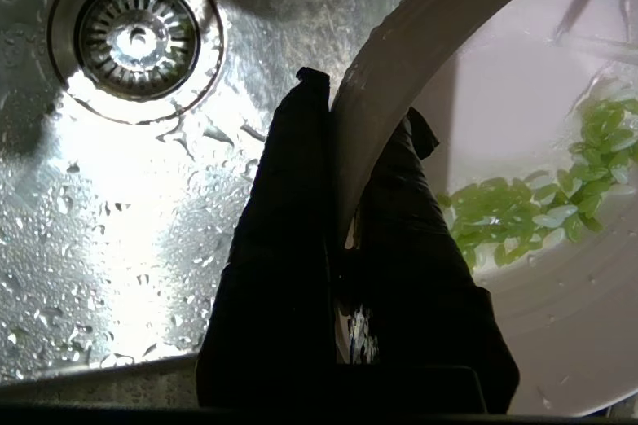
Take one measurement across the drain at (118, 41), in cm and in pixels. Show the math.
Actual span ≈ 12.2 cm
Opposite edges: (50, 54), (220, 22)
Apparent span = sqrt((220 - 50)^2 + (54 - 22)^2) = 173 px
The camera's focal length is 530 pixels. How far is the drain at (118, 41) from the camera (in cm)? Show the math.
Distance = focal length * actual span / apparent span = 530 * 12.2 / 173 = 37.4 cm
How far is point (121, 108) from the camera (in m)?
0.395
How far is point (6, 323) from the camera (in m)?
0.418
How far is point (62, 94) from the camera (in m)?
0.380
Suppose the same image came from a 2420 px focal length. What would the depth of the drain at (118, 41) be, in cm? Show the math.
Distance = focal length * actual span / apparent span = 2420 * 12.2 / 173 = 170.7 cm
